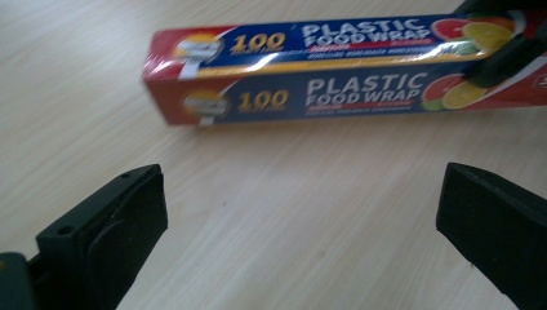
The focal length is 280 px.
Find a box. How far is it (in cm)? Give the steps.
Location: (314, 69)
Edges: (343, 20), (349, 116)
Apparent span = √((349 - 343)² + (116 - 20)²) = 96 px
Real span ≈ 7.0 cm
Depth = focal length · real span / apparent span = 280 · 7.0 / 96 = 20.4 cm
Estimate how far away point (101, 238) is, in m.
0.061
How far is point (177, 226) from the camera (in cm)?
21.5
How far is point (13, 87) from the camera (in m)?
0.263
